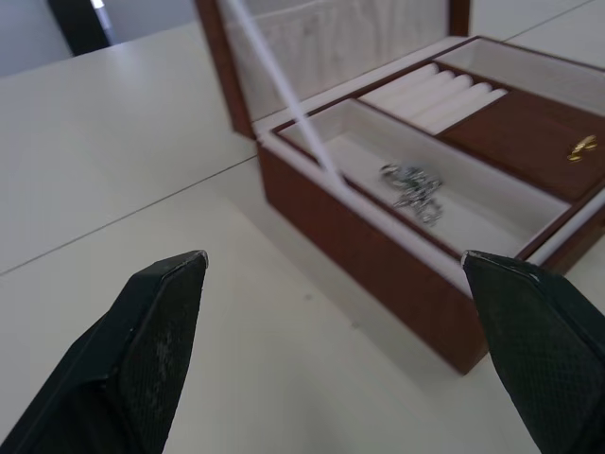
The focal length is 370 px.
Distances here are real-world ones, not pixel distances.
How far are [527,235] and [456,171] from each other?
4.9 cm

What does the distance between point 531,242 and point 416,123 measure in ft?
0.34

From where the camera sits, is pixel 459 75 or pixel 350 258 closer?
pixel 350 258

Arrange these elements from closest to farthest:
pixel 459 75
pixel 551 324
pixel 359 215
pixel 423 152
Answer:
pixel 551 324 → pixel 359 215 → pixel 423 152 → pixel 459 75

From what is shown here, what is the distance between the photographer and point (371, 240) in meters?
0.18

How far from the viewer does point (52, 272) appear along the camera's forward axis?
240 millimetres

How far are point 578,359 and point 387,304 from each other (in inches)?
5.39

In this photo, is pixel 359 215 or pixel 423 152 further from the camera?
pixel 423 152

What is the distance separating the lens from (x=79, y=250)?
253 mm

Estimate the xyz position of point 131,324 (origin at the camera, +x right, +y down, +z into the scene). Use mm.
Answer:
(-29, 17, 62)

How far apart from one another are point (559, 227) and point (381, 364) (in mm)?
99

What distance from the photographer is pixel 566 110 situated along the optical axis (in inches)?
8.59

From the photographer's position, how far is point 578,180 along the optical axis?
0.17 meters

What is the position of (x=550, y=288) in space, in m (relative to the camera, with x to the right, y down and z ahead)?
(0.046, 0.012, 0.070)

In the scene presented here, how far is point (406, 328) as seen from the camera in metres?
0.19

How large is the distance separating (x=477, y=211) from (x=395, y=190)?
0.04m

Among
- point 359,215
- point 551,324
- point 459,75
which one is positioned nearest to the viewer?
point 551,324

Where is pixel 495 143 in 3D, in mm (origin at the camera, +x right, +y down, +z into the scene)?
(104, -44, 202)

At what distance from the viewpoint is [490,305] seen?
0.289ft

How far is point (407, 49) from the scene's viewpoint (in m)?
0.31

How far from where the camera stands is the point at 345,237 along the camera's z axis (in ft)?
0.65

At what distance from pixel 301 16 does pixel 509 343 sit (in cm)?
23.5
